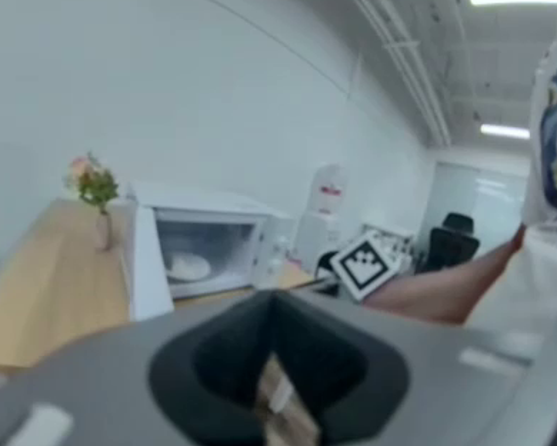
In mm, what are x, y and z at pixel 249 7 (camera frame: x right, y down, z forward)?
(-194, -1477, 1035)

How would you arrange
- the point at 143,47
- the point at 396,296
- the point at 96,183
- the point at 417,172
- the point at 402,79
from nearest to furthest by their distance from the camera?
the point at 396,296 → the point at 96,183 → the point at 143,47 → the point at 402,79 → the point at 417,172

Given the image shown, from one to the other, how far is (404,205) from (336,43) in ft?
10.262

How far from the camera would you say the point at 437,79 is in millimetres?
2742

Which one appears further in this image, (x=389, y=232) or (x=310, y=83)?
(x=389, y=232)

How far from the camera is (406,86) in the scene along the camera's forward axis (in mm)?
2840

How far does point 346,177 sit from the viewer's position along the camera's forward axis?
1.876 m

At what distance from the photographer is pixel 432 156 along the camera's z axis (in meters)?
4.238

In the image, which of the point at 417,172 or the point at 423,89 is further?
the point at 417,172

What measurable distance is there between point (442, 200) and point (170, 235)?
5.314m

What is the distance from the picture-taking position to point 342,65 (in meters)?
1.752

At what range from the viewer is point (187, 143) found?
1.140 m

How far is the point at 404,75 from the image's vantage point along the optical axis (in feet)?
6.654

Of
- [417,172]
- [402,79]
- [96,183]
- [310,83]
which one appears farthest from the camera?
[417,172]

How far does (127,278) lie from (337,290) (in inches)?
18.90

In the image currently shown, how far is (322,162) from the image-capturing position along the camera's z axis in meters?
1.924

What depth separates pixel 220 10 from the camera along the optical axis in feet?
3.092

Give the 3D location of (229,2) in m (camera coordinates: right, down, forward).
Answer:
(-0.319, -1.436, 0.945)

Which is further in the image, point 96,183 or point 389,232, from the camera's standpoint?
point 389,232

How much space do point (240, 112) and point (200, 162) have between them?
17.02 inches

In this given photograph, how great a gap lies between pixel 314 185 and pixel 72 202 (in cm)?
176.2

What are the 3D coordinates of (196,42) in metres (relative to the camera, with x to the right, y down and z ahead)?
(-0.489, -1.056, 0.946)

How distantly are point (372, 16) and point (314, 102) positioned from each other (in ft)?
3.323
